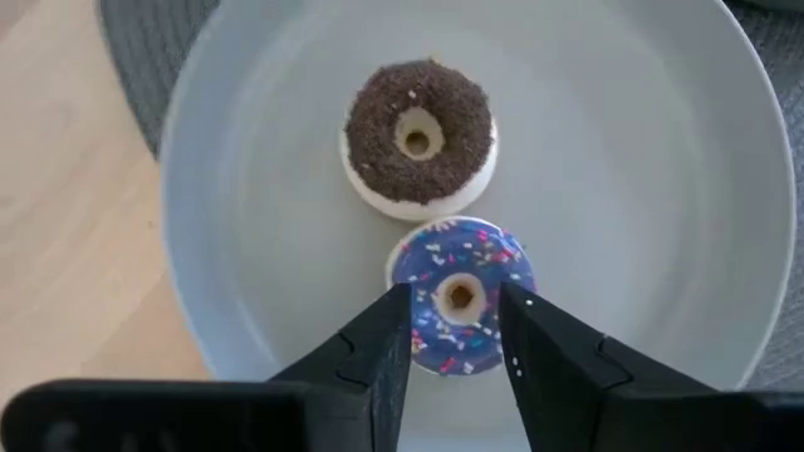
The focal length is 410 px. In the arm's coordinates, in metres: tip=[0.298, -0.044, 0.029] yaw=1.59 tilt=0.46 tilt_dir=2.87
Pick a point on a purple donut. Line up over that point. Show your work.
Purple donut: pixel (460, 295)
Where the gripper would land: (437, 298)
Offset right in the picture ≈ 0.007 m
Offset up in the picture ≈ 0.001 m
Picture right, in the arm's axes = (cos(yaw), sin(yaw)) = (cos(1.59), sin(1.59)) = (-0.019, 1.000)
Picture up, in the arm's axes = (-sin(yaw), cos(yaw)) = (-1.000, -0.019)
Move = offset right * picture right + offset up * picture up = 0.007 * (-0.019, 1.000) + 0.001 * (-1.000, -0.019) = (-0.001, 0.007) m
New position = tip + move = (0.298, -0.044) + (-0.001, 0.007) = (0.297, -0.037) m
Length of the move = sqrt((-0.001)^2 + 0.007^2) = 0.007 m
Lined up to begin with (within 0.02 m)? 0.007 < 0.02, so yes
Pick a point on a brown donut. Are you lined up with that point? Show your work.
Brown donut: pixel (418, 129)
Where the gripper would land: (437, 298)
Offset right in the picture ≈ -0.005 m
Offset up in the picture ≈ 0.050 m
Picture right, in the arm's axes = (cos(yaw), sin(yaw)) = (cos(1.59), sin(1.59)) = (-0.019, 1.000)
Picture up, in the arm's axes = (-sin(yaw), cos(yaw)) = (-1.000, -0.019)
Move = offset right * picture right + offset up * picture up = -0.005 * (-0.019, 1.000) + 0.050 * (-1.000, -0.019) = (-0.050, -0.006) m
New position = tip + move = (0.298, -0.044) + (-0.050, -0.006) = (0.248, -0.050) m
Length of the move = sqrt((-0.050)^2 + (-0.006)^2) = 0.050 m
Lined up (within 0.02 m)? 0.050 >= 0.02, so no
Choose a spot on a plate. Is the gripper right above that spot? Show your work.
Plate: pixel (704, 163)
Where the gripper would land: (437, 298)
Offset right in the picture ≈ 0.105 m
Offset up in the picture ≈ 0.047 m
Picture right, in the arm's axes = (cos(yaw), sin(yaw)) = (cos(1.59), sin(1.59)) = (-0.019, 1.000)
Picture up, in the arm's axes = (-sin(yaw), cos(yaw)) = (-1.000, -0.019)
Move = offset right * picture right + offset up * picture up = 0.105 * (-0.019, 1.000) + 0.047 * (-1.000, -0.019) = (-0.049, 0.104) m
New position = tip + move = (0.298, -0.044) + (-0.049, 0.104) = (0.249, 0.060) m
Length of the move = sqrt((-0.049)^2 + 0.104^2) = 0.115 m
Lined up (within 0.02 m)? 0.115 >= 0.02, so no
